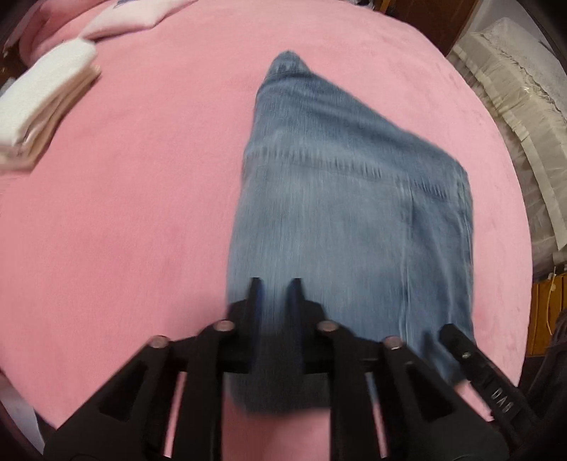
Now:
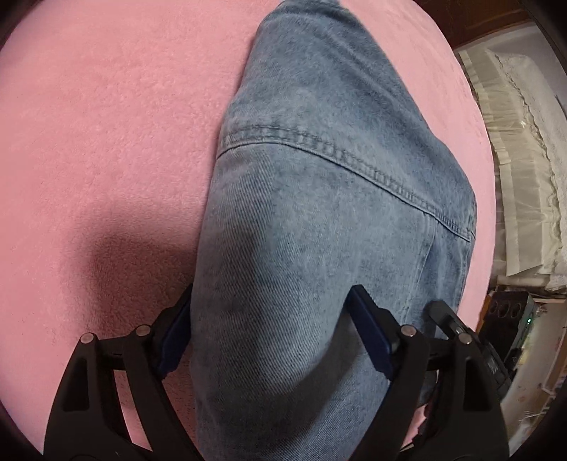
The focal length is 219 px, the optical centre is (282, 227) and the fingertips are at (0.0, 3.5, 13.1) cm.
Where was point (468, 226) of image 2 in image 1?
[459, 191]
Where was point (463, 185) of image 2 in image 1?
[442, 158]
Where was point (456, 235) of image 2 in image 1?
[445, 200]
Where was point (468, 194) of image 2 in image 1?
[451, 165]
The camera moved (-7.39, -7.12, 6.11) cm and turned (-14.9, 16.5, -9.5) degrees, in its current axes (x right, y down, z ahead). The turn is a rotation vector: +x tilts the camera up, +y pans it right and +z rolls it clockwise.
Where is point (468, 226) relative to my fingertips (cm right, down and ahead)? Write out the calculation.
Same point in image 1: (459, 191)
Lens distortion: too large to triangulate
Depth by eye ≈ 19.4 cm
Right of the camera ≈ 22.6 cm
Down from the camera ≈ -0.1 cm
Offset = (right, down, depth) − fingertips = (22.6, -0.1, 19.4) − (0.0, 3.5, 13.1) = (22.6, -3.6, 6.3) cm
Would closing now pinch that exact spot? no
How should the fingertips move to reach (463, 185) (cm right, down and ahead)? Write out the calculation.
Same point in image 1: (442, 158)
Lens distortion: too large to triangulate
Depth by eye ≈ 19.1 cm
Right of the camera ≈ 21.6 cm
Down from the camera ≈ -5.0 cm
Offset = (right, down, depth) − fingertips = (21.6, -5.0, 19.1) − (0.0, 3.5, 13.1) = (21.6, -8.5, 6.0) cm
Would closing now pinch that exact spot? no
